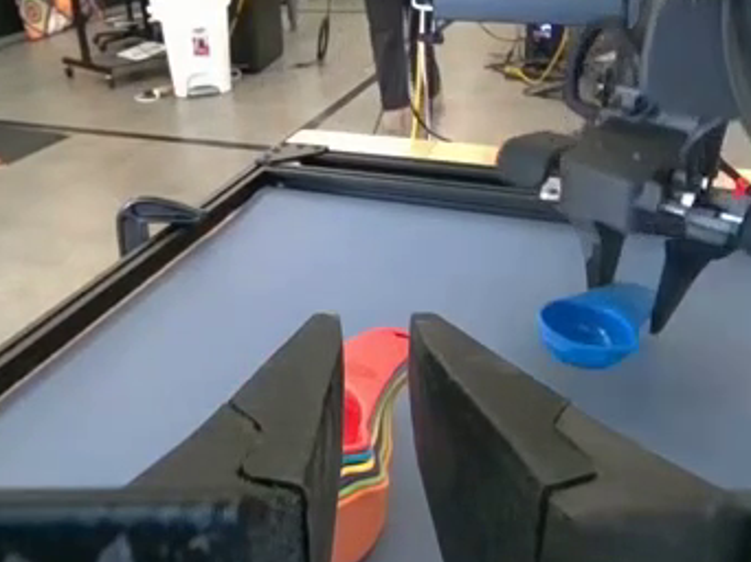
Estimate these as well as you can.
Q1. gripper aperture needed for the cup (mm)?
A1. 61 mm.

Q2. What's the camera's distance to the cup (mm)?
A2. 445 mm.

